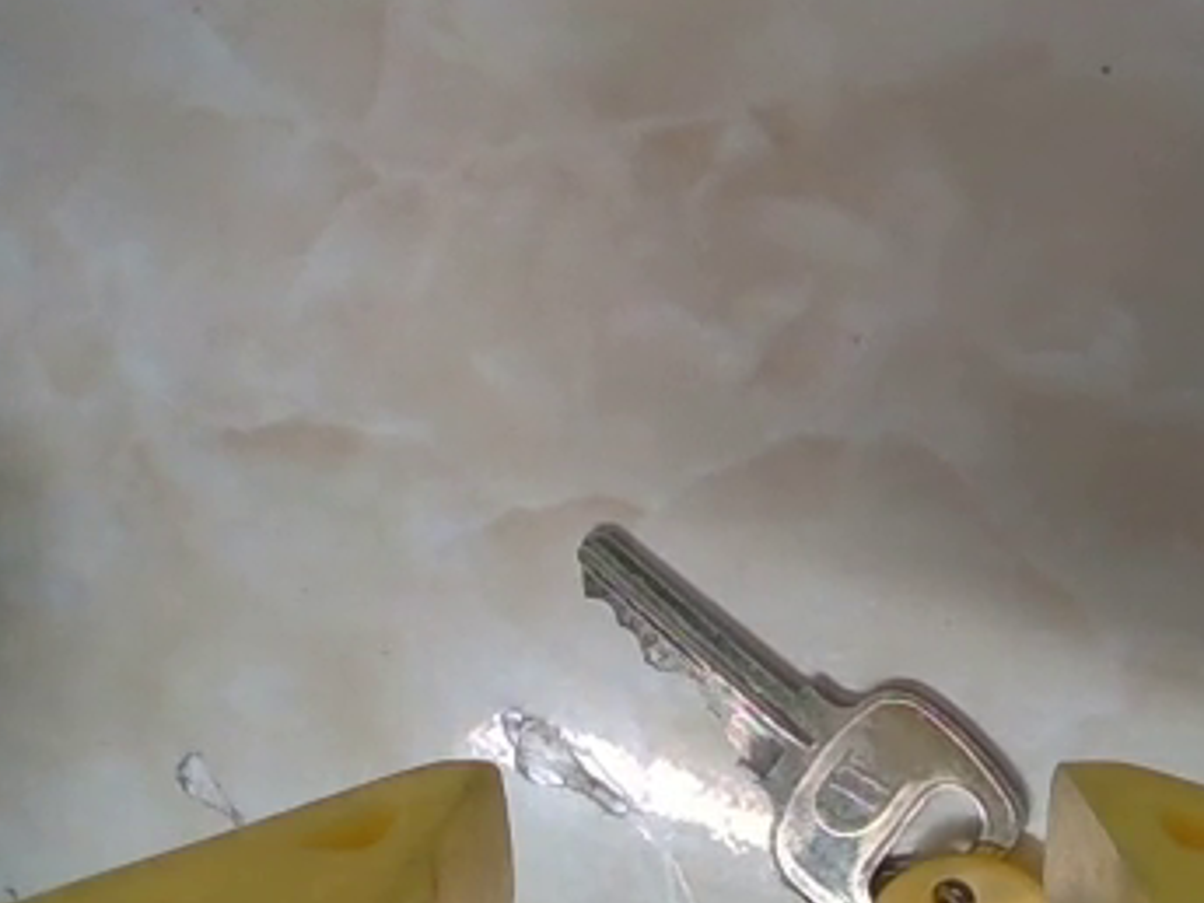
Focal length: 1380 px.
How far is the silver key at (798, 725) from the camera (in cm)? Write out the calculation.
Physical span ≈ 4.4 cm
Edge pixels: (600, 527), (907, 834)
Apparent span = sqrt((907 - 600)^2 + (834 - 527)^2) = 434 px
Depth = focal length * physical span / apparent span = 1380 * 4.4 / 434 = 14.0 cm
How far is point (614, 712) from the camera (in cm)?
14.8
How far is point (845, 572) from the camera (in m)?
0.137
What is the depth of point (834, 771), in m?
0.138
